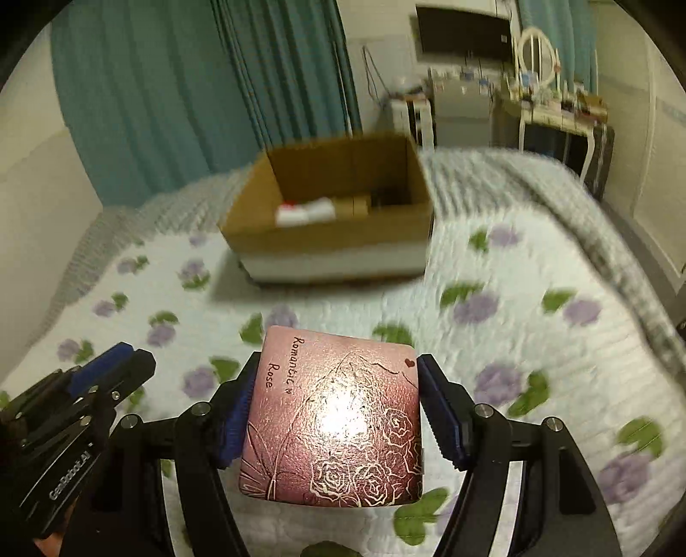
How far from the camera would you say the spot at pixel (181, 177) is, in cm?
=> 118.8
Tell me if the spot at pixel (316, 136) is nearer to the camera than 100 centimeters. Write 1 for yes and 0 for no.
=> 0
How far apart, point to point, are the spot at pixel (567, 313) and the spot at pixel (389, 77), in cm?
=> 207.7
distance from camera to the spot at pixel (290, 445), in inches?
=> 3.1
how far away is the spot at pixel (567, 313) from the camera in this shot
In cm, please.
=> 19.4
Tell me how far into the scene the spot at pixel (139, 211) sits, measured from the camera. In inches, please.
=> 24.2
